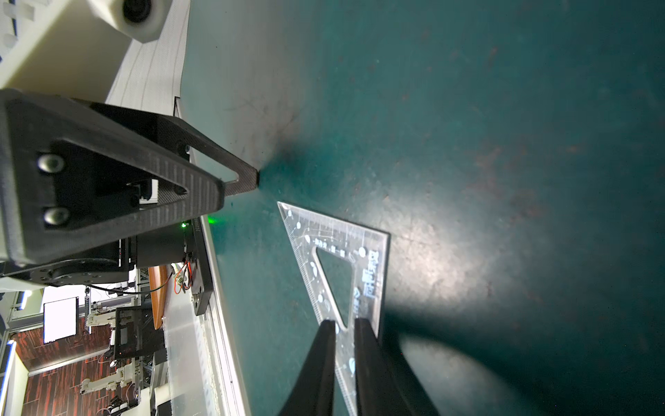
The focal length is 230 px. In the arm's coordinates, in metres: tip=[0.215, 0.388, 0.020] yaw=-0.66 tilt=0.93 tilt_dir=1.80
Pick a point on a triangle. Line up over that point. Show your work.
Triangle: pixel (372, 252)
Going straight down, the gripper lands at: (359, 327)
Offset right in the picture ≈ 0.008 m
Offset up in the picture ≈ 0.032 m
Picture right, in the arm's axes = (cos(yaw), sin(yaw)) = (cos(-0.66), sin(-0.66)) = (0.790, -0.613)
Picture up, in the arm's axes = (-sin(yaw), cos(yaw)) = (0.613, 0.790)
Move = offset right · picture right + offset up · picture up = 0.008 · (0.790, -0.613) + 0.032 · (0.613, 0.790) = (0.026, 0.020) m
Target = tip + move = (0.215, 0.388) + (0.026, 0.020) = (0.241, 0.408) m
Distance to move = √(0.026² + 0.020²) = 0.033 m
Already lined up (within 0.02 m)? 0.033 ≥ 0.02, so no
